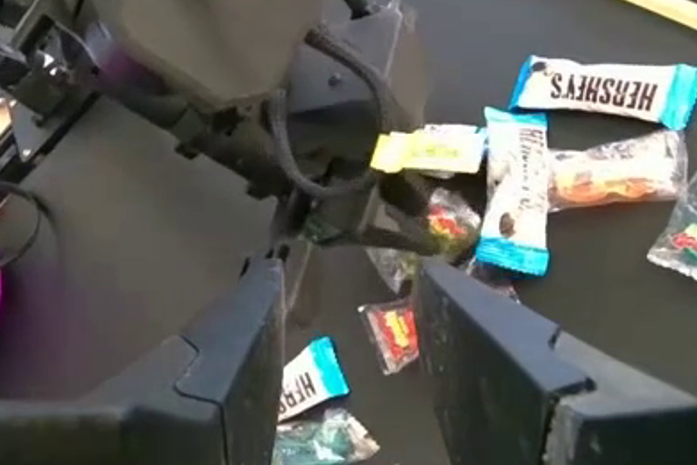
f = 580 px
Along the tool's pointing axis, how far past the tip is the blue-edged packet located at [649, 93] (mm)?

186 mm

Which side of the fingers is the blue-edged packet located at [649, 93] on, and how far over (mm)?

Right: 162 mm

